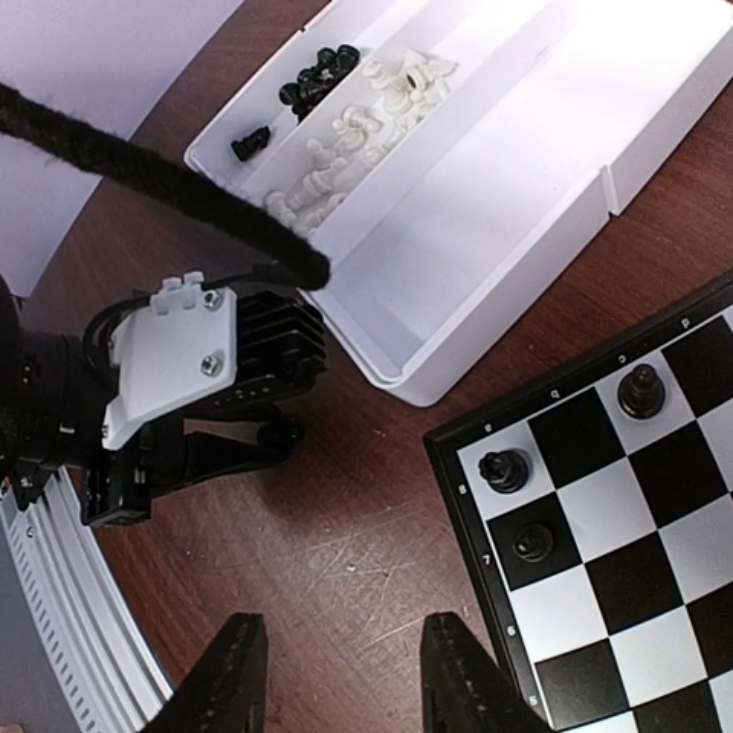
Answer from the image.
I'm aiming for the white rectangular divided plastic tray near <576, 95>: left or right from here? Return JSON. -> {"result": "right"}
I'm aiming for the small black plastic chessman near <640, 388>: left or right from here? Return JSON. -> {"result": "right"}
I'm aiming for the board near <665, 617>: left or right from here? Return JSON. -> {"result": "right"}
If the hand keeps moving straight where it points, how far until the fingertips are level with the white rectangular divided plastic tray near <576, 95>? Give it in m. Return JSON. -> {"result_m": 0.222}
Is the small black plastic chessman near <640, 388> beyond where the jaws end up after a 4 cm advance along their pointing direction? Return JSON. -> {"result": true}
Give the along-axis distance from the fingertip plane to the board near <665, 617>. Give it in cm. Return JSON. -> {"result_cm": 3.7}
